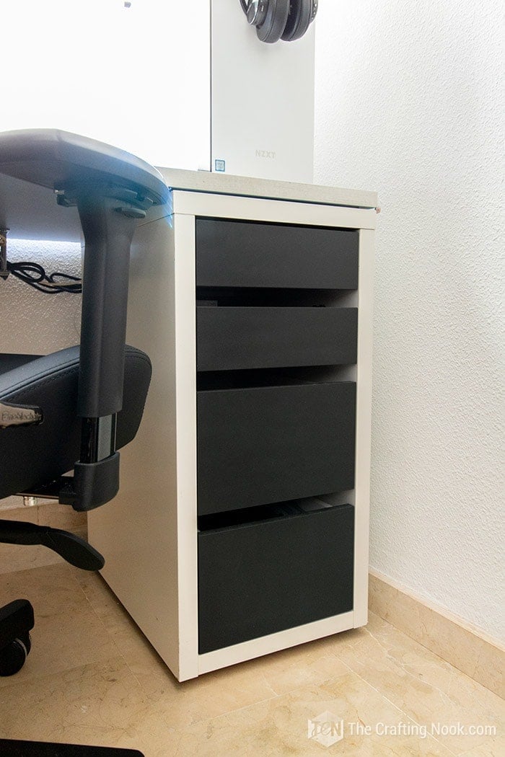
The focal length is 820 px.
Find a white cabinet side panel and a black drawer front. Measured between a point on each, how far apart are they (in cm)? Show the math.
White cabinet side panel: pixel (149, 460), depth ≈ 133.5 cm
Black drawer front: pixel (275, 256), depth ≈ 128.0 cm
Gap in the image plane ≈ 38.1 cm
Depth gap = 133.5 - 128.0 = 5.5 cm
Distance = sqrt(gap in the image plane^2 + depth gap^2) = sqrt(38.1^2 + 5.5^2) = 38.5 cm
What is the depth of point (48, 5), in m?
1.568
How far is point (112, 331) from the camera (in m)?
0.889
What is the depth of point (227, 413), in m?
1.255
